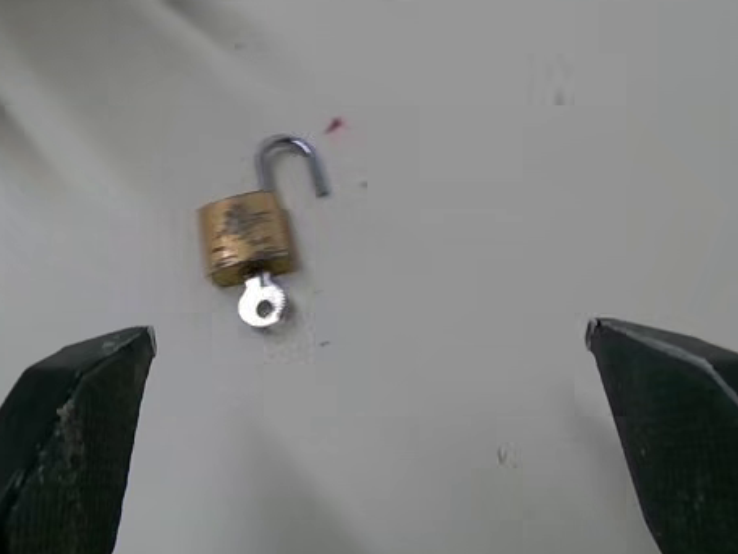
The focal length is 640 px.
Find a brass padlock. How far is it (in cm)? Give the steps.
Pixel: (245, 229)
Edge pixels: (204, 205), (292, 238)
Size in pixels = sqrt((292 - 204)**2 + (238 - 205)**2) = 94 px
Real size ~ 2.8 cm
Depth = focal length * real size / size in pixels = 640 * 2.8 / 94 = 19.1 cm
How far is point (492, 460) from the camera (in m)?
0.140
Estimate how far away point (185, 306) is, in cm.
18.3
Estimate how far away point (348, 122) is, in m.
0.212
